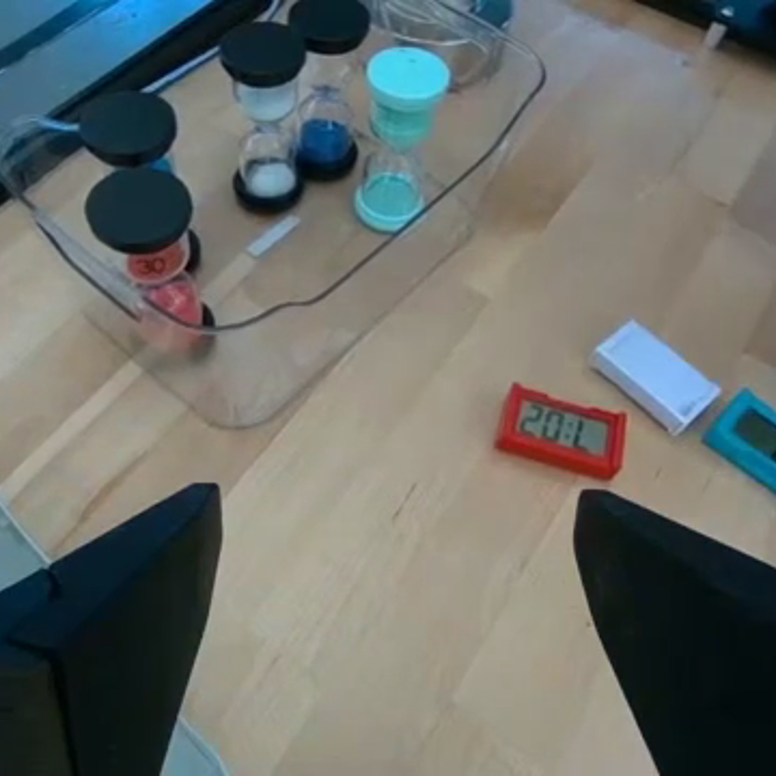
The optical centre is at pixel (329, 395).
Where does the red clock lie, in centimeters, relative to the point between the gripper's closed fingertips? Use camera axes x right, y down, z forward.
(11.1, 0.0, 25.5)

